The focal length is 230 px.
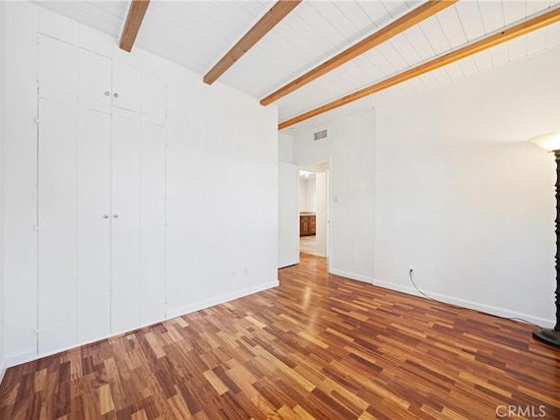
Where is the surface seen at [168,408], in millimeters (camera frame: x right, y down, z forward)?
(-740, 1317, 1478)

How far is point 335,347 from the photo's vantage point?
2.17 metres

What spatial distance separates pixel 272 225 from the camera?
395 centimetres

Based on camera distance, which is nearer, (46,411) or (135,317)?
(46,411)

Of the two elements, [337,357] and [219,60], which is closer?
[337,357]

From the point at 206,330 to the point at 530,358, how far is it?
3.03 metres

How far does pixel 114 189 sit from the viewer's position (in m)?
2.29

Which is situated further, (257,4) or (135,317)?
(135,317)

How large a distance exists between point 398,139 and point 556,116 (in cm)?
161

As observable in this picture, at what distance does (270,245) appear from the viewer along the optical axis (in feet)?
12.9

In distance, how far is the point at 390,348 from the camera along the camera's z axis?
7.12 feet

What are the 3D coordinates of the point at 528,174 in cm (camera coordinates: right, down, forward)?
(284, -40, 269)

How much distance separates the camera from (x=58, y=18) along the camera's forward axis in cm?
199

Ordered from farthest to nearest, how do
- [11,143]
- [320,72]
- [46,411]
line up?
[320,72]
[11,143]
[46,411]

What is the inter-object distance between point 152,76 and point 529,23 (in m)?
3.76

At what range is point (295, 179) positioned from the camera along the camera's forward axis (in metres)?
5.26

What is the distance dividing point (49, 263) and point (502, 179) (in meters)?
4.90

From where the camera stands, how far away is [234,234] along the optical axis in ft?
11.1

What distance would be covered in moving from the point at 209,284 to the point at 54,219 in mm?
1781

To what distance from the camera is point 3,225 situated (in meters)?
1.74

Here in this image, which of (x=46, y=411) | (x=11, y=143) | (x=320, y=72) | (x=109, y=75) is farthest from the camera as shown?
(x=320, y=72)

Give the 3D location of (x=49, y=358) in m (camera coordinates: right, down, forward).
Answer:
(-2.02, 1.30, 1.92)

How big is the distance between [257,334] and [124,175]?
2189 mm
